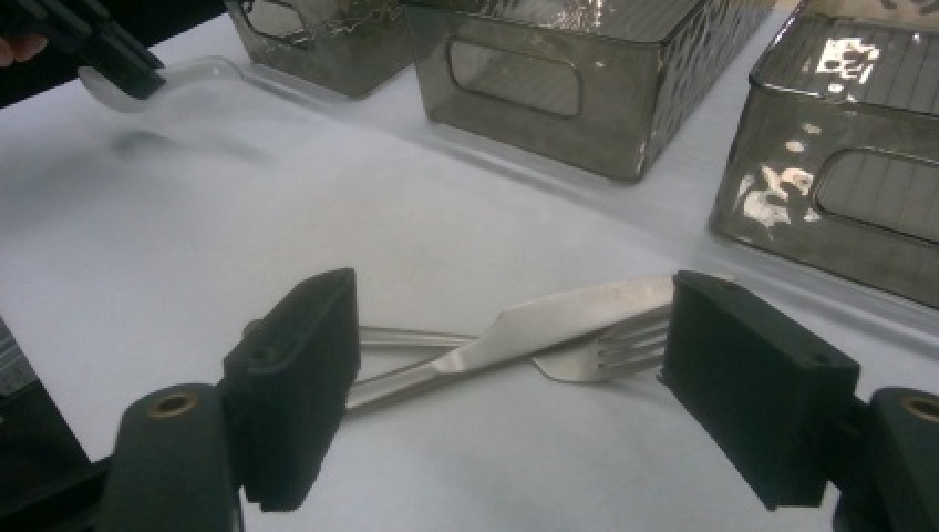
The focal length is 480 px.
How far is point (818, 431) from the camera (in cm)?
7.0
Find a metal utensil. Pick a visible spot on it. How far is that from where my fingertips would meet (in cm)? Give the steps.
Where the fingertips would meet: at (507, 294), depth ≈ 11.2 cm
Metal utensil: at (552, 320), depth ≈ 20.3 cm
Forward = object depth - fingertip depth = 20.3 - 11.2 = 9.1 cm
Right of the fingertips ≈ 2.6 cm
Down from the fingertips ≈ 1.6 cm
Straight-line distance = √(forward² + right² + down²) = √(9.1² + 2.6² + 1.6²) = 9.6 cm
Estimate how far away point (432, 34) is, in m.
0.267
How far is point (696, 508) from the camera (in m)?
0.155
